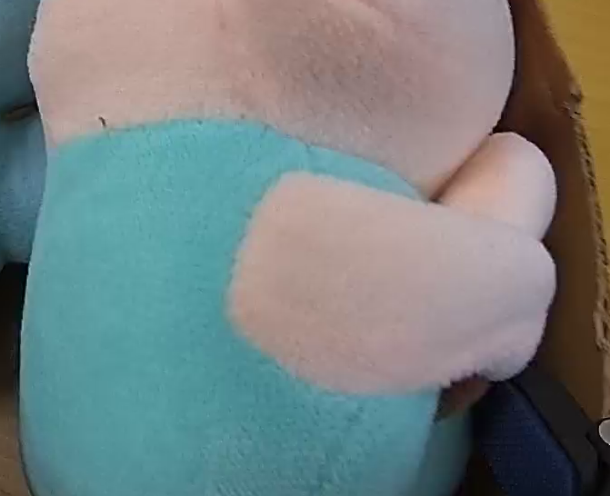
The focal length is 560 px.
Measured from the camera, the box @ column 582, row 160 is 12.0 cm away.
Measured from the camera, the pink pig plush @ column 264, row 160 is 7.2 cm away.
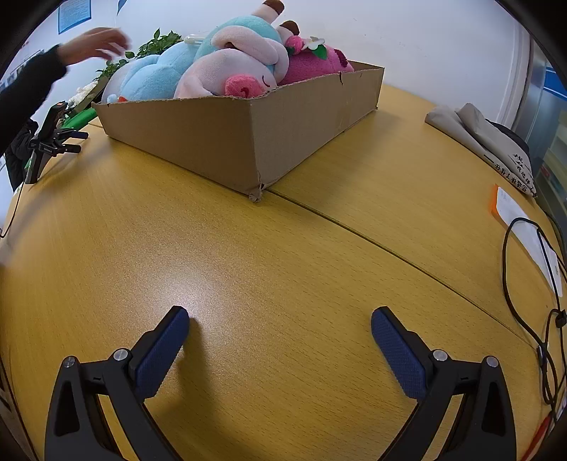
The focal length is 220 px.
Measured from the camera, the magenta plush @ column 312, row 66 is 20.5 cm away.
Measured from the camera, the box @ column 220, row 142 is 14.1 cm away.
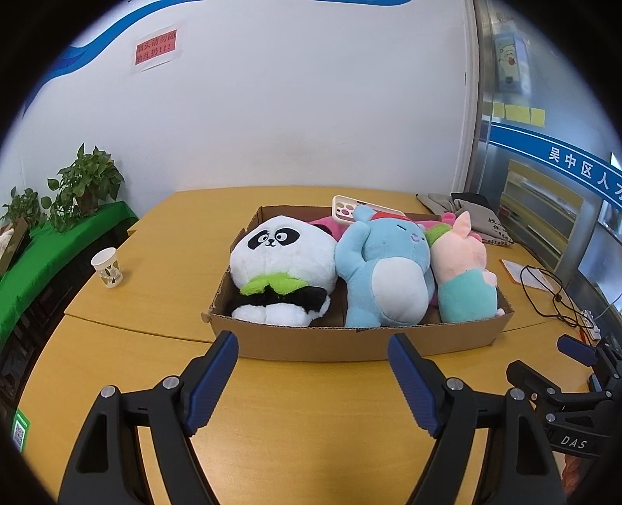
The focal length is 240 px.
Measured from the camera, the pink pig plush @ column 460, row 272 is 29.7 cm away.
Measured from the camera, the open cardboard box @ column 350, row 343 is 26.8 cm away.
